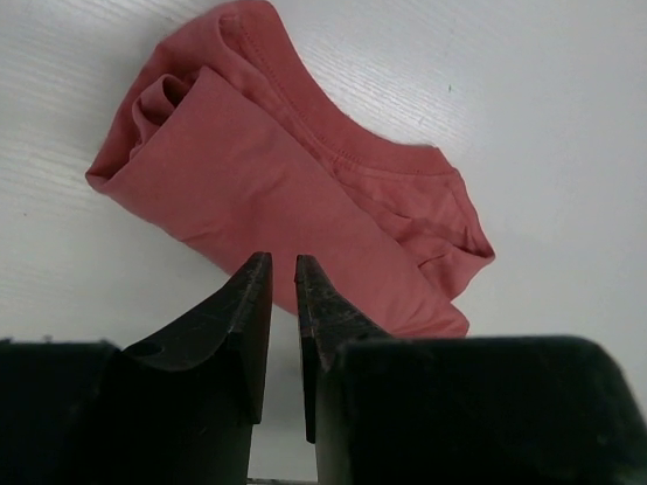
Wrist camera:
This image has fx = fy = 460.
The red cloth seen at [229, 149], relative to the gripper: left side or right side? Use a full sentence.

For alignment with the red cloth seen at [229, 149], the direction of travel is left.

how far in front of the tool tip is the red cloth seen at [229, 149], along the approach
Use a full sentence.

Looking down the gripper's axis, the fingertips are behind the red cloth seen at [229, 149] by 0.094 m.

